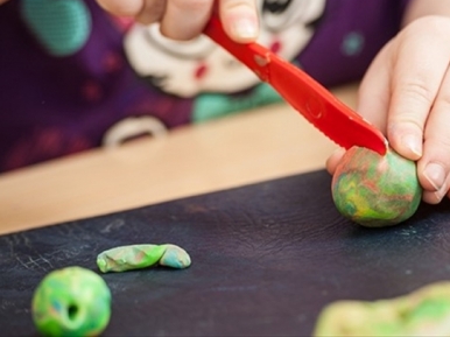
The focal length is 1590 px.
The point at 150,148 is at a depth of seven hundred ninety-two millimetres.
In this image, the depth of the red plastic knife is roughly six hundred forty-five millimetres.
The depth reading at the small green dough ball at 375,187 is six hundred twenty-one millimetres.
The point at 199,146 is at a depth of seven hundred ninety-one millimetres.
